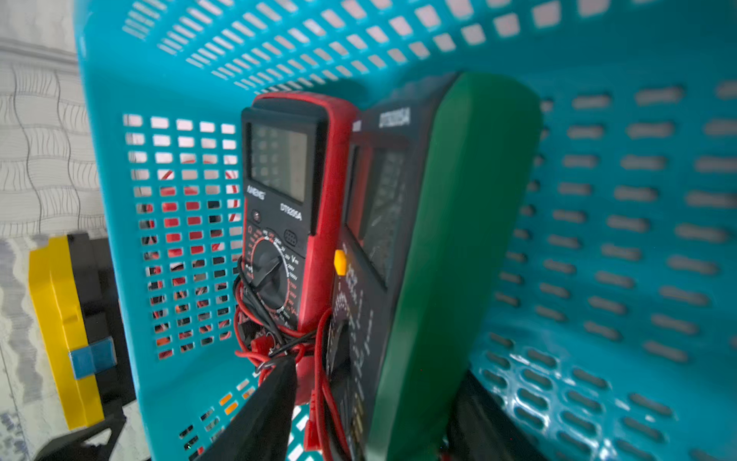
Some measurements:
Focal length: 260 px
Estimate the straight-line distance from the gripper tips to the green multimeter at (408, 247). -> 5.7 cm
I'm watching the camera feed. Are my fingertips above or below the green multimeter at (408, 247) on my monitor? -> Below
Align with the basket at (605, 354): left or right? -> Right
